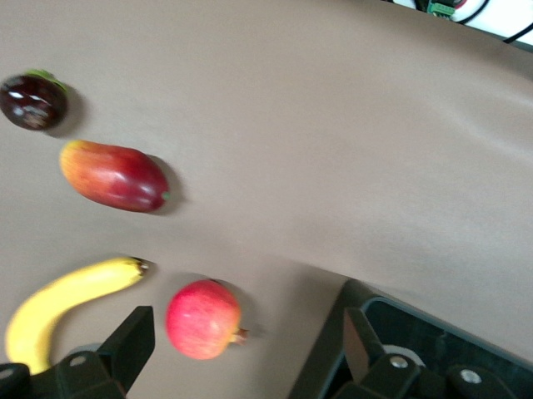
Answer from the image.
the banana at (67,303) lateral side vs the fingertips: left
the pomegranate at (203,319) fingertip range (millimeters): 166
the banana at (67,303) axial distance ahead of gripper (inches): 7.1
